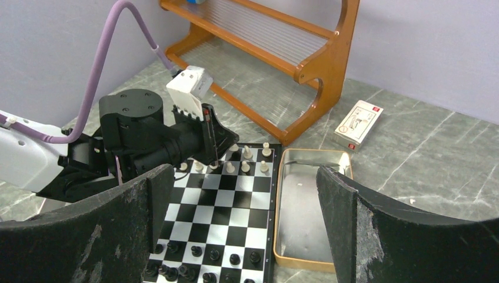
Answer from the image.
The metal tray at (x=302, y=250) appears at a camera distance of 39.8cm.
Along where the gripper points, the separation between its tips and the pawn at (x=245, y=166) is 19.1cm.
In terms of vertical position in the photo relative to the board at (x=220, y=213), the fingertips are further up.
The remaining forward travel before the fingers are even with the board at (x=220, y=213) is 10.4cm.
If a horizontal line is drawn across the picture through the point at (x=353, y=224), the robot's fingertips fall above it.
